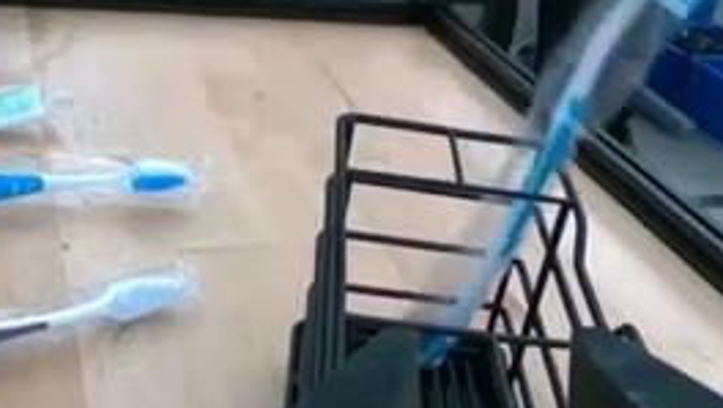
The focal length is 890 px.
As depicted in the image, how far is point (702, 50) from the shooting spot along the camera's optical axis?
10.650 feet

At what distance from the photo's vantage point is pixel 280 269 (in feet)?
1.280

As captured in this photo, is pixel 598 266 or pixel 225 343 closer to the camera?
pixel 225 343

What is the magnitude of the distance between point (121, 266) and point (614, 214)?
0.270m

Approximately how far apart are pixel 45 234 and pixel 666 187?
0.326 metres

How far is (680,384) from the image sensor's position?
0.085m

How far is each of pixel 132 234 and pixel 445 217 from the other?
156 millimetres

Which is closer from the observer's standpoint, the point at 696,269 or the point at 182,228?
the point at 182,228

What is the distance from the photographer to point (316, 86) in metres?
0.584

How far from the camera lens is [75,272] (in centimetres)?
36.5

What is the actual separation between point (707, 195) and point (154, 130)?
2352 millimetres

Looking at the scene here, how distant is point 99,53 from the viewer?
1.863 ft

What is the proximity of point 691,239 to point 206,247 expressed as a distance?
249 millimetres

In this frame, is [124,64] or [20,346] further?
[124,64]

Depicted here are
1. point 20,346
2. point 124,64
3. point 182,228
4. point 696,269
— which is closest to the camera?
point 20,346

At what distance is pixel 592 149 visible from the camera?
53.1 centimetres

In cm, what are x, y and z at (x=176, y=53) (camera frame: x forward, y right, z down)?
(59.0, -12.1, -9.9)

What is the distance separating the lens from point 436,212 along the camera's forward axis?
1.513ft

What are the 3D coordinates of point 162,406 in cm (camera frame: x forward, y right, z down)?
(30.8, -6.8, 7.0)

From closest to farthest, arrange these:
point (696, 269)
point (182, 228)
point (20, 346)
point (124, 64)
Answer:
point (20, 346), point (182, 228), point (696, 269), point (124, 64)

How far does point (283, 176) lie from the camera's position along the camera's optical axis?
0.466 meters

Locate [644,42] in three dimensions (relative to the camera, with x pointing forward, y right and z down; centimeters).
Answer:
(22.6, 7.4, -4.2)

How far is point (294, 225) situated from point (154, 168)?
0.070 meters
